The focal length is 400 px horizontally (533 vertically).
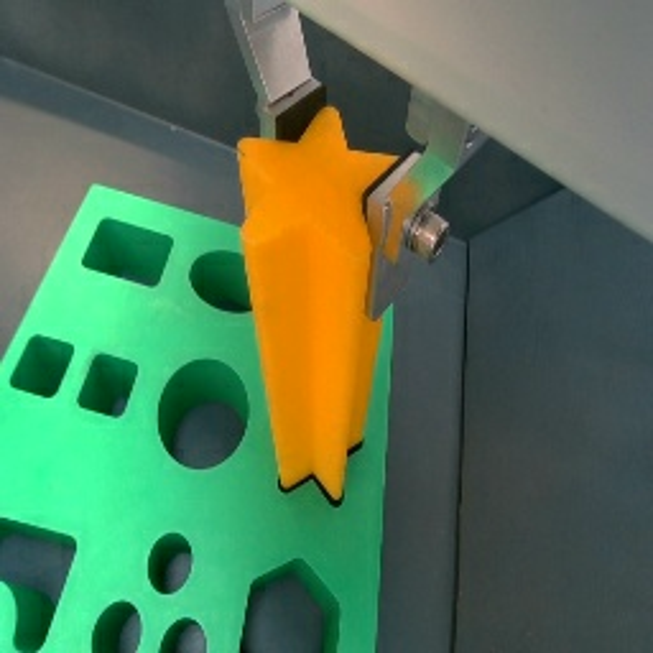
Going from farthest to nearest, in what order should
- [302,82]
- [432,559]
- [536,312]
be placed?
[536,312], [432,559], [302,82]

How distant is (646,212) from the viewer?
62 millimetres

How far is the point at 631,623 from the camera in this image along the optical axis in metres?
0.202

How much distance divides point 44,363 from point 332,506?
19.2 centimetres

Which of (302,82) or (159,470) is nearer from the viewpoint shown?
(302,82)

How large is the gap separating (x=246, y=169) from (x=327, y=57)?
0.246 m

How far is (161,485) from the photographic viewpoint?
0.216 metres

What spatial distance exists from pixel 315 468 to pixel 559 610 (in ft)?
0.501

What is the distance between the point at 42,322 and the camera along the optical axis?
241mm

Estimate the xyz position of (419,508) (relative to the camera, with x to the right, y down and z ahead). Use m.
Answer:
(0.072, 0.099, 0.286)

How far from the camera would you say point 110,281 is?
0.260 metres

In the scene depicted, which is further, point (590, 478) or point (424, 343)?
point (424, 343)

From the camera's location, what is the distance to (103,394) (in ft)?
0.838

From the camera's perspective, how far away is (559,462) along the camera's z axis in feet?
0.835

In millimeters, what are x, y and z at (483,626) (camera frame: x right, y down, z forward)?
(101, 139, 243)

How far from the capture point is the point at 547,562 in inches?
9.27

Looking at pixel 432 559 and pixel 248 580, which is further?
pixel 432 559

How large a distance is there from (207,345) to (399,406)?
0.152 meters

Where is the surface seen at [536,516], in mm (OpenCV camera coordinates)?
(138, 90, 250)

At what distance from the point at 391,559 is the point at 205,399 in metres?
0.153

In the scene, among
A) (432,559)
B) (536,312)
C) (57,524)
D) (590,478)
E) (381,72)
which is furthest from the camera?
(381,72)

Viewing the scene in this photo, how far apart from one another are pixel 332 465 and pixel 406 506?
0.117 m

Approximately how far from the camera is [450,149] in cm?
9.7
